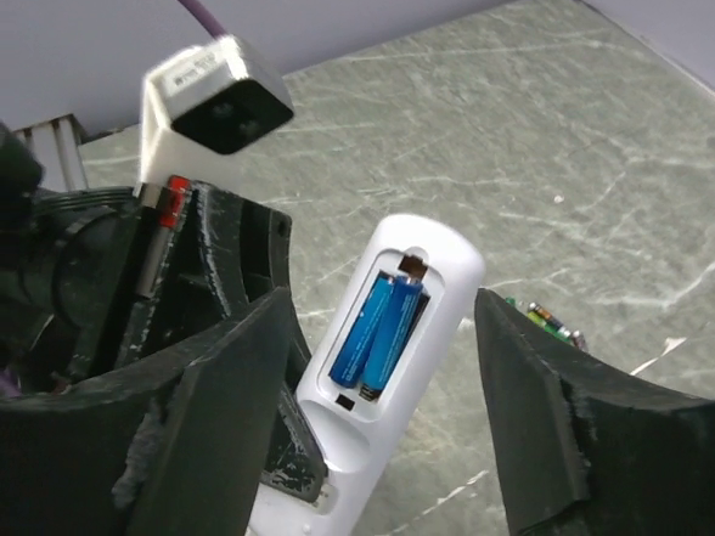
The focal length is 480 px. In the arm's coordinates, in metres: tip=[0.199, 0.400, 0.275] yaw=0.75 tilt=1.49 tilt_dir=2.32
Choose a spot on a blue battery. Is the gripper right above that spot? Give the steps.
Blue battery: pixel (353, 356)
Going straight down, the gripper lands at: (383, 340)
Gap right in the image: about -0.011 m
Gap up in the image: about -0.003 m
Image right, in the arm's axes = (cos(yaw), sin(yaw)) = (cos(0.75), sin(0.75)) = (0.732, 0.682)
Image up, in the arm's axes = (-sin(yaw), cos(yaw)) = (-0.682, 0.732)
Move = gap right * image right + gap up * image up = -0.011 * (0.732, 0.682) + (-0.003) * (-0.682, 0.732) = (-0.006, -0.010) m
New position = tip + move = (0.199, 0.400) + (-0.006, -0.010) = (0.193, 0.390) m
Length of the move = sqrt((-0.006)^2 + (-0.010)^2) = 0.012 m
Lined up (within 0.02 m)? 0.012 < 0.02, so yes
